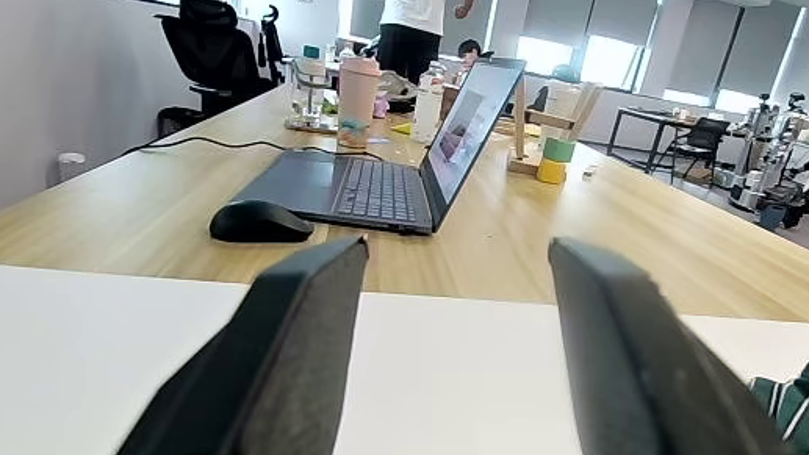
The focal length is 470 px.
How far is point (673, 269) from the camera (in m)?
0.573
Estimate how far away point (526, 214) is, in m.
0.674
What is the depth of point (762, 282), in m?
0.594
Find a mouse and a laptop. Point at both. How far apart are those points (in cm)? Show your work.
Mouse: pixel (246, 222), depth ≈ 44.2 cm
Laptop: pixel (349, 191), depth ≈ 61.1 cm
Offset across the image ≈ 7.1 cm
Depth offset = 61.1 - 44.2 = 16.9 cm
Straight-line distance = sqrt(offset across the image^2 + depth offset^2) = sqrt(7.1^2 + 16.9^2) = 18.3 cm
